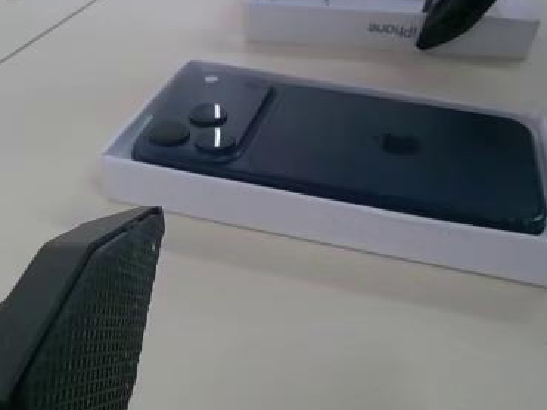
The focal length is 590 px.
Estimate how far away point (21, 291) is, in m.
0.068
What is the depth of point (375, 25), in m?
0.355
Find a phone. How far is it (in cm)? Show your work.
Pixel: (241, 126)
Edge pixels: (149, 108), (541, 181)
Span in the image = √((541 − 149)² + (181 − 108)²) = 399 px
Physical span ≈ 15.9 cm
Depth = focal length × physical span / span in the image = 590 × 15.9 / 399 = 23.5 cm
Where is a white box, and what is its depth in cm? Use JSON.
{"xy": [326, 16], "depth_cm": 35.2}
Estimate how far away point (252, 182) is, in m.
0.213
